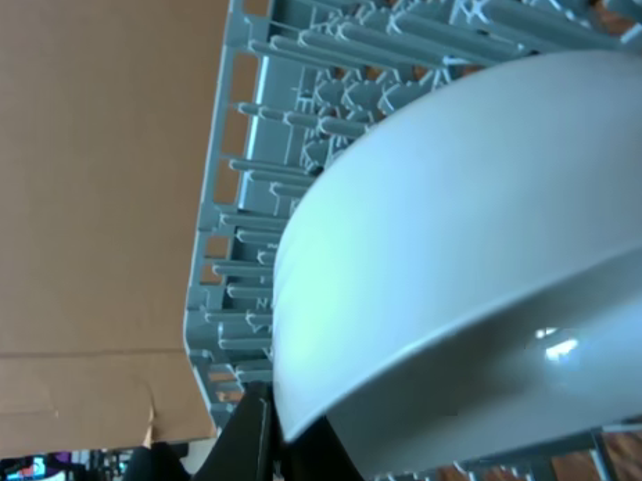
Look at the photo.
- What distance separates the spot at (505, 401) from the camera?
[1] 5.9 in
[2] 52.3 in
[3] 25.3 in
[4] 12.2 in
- [1]
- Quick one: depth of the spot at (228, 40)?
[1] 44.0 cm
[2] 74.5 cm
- [1]
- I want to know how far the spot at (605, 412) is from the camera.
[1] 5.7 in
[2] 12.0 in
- [1]
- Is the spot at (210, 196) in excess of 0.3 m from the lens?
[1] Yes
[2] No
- [1]
